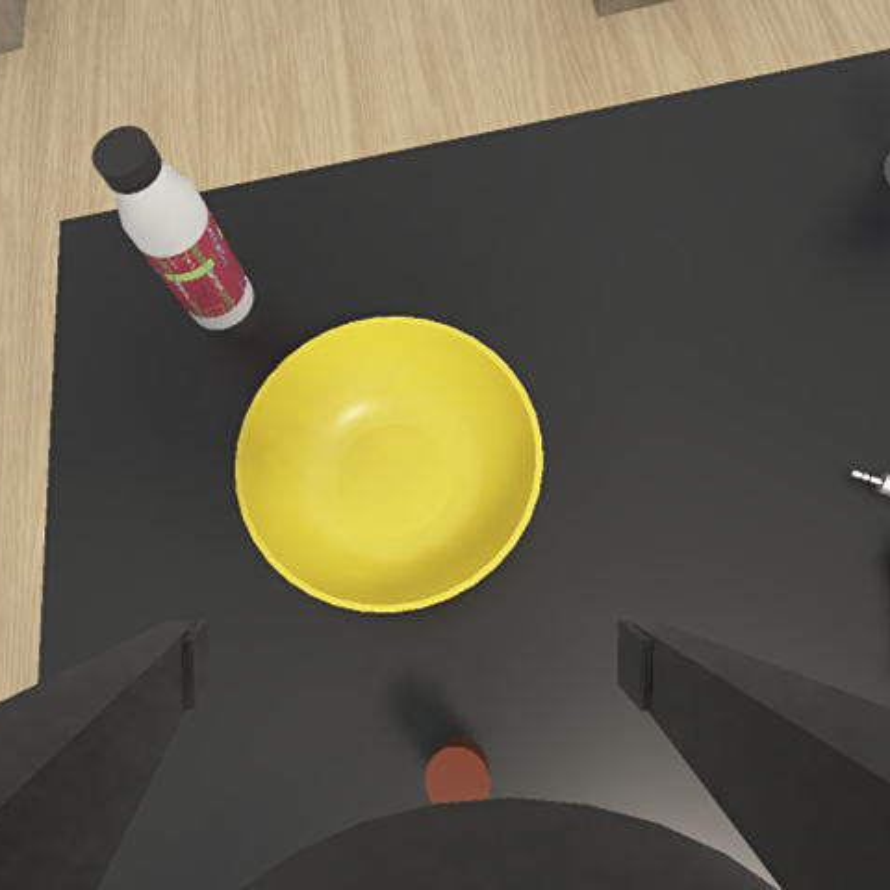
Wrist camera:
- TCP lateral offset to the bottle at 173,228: 11.2 cm to the left
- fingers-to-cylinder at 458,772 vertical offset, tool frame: 9.7 cm down
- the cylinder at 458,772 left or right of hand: right
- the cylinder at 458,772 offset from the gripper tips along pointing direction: 12.4 cm
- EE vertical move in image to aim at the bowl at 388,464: up
